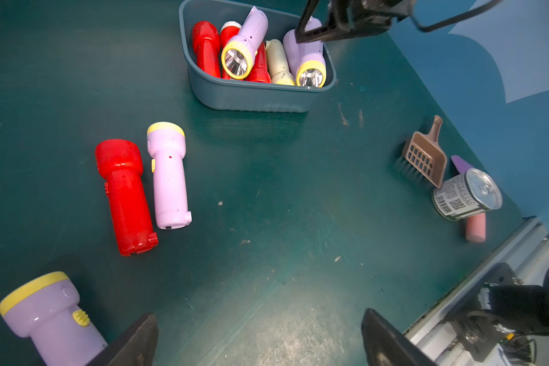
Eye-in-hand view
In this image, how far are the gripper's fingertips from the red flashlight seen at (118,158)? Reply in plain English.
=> Distance from the fingertips to the red flashlight seen at (118,158): 0.213 m.
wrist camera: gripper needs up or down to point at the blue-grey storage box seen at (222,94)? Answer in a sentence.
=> From the wrist cam's viewpoint, getting the tool on the blue-grey storage box seen at (222,94) means going up.
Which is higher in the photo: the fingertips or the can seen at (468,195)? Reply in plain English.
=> The can seen at (468,195) is higher in the photo.
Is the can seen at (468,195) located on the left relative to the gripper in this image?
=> no
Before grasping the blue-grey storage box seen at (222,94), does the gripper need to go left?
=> yes
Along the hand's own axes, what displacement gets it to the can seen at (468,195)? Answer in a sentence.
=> It's 0.346 m to the right, 0.071 m down and 0.235 m forward.
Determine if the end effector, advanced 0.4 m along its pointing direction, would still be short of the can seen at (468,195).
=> no
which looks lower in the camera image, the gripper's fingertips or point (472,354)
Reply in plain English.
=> In the camera image, point (472,354) appears lower than the gripper's fingertips.
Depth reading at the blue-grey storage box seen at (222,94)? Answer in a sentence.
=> Measured from the camera, the blue-grey storage box seen at (222,94) is 0.297 m away.
